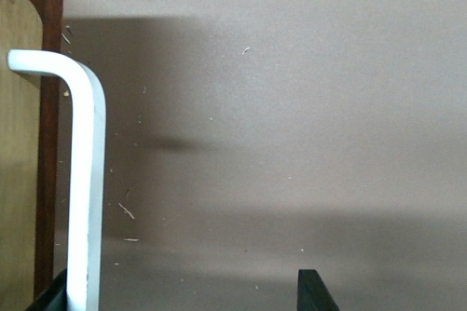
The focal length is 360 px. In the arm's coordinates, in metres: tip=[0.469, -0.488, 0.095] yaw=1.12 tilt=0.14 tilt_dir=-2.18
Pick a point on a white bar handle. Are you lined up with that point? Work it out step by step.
White bar handle: at (88, 143)
Going straight down, the gripper lands at: (222, 217)
Offset right in the image: about -0.026 m
Offset up in the image: about 0.067 m
Image right, in the arm's axes = (cos(yaw), sin(yaw)) = (cos(1.12), sin(1.12)) = (0.436, 0.900)
Image up, in the arm's axes = (-sin(yaw), cos(yaw)) = (-0.900, 0.436)
Move = offset right * image right + offset up * image up = -0.026 * (0.436, 0.900) + 0.067 * (-0.900, 0.436) = (-0.072, 0.006) m
New position = tip + move = (0.469, -0.488) + (-0.072, 0.006) = (0.397, -0.482) m
Distance to move = sqrt((-0.072)^2 + 0.006^2) = 0.072 m
Lined up (within 0.02 m)? 0.072 >= 0.02, so no
